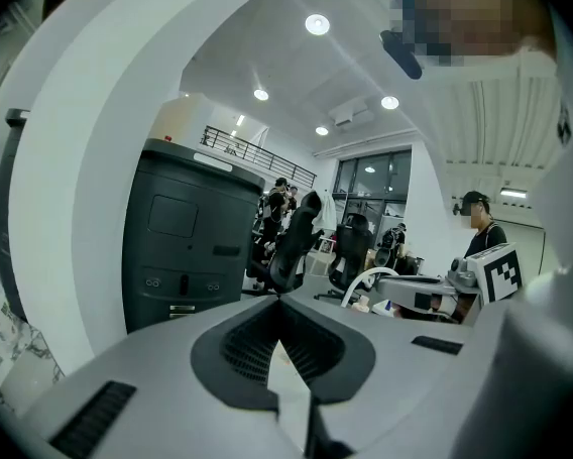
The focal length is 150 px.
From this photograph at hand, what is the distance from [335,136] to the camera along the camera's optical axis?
563.3 cm

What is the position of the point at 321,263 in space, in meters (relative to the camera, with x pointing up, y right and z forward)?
(-0.781, 0.787, 3.375)

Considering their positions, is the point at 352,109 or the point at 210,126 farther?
the point at 210,126

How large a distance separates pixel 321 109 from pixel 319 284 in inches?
216.33

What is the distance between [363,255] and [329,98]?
503.8cm

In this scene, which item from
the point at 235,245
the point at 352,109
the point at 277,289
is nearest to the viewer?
the point at 235,245

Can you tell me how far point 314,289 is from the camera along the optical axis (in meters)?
2.228

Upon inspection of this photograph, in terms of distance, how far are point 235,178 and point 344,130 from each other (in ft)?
21.057

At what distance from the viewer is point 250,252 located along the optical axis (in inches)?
47.08

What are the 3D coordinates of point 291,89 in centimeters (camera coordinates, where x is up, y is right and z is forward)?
(441.7, 17.3, 369.9)

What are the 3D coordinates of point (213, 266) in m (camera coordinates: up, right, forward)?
(-0.148, -0.284, 0.552)

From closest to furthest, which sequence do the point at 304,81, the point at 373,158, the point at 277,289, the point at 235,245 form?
the point at 235,245 → the point at 277,289 → the point at 304,81 → the point at 373,158

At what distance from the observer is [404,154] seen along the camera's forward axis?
4279mm

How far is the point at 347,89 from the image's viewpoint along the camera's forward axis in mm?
3277

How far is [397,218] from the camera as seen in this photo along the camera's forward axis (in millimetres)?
4406

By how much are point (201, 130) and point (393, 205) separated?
5.631 meters

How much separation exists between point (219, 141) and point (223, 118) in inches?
39.82

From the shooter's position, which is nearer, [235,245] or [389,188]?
[235,245]

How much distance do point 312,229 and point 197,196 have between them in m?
0.853

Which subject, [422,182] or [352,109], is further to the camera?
[352,109]

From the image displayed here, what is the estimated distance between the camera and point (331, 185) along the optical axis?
257.83 inches

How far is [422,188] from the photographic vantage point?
349.6 centimetres

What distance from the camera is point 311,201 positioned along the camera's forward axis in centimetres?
109.6
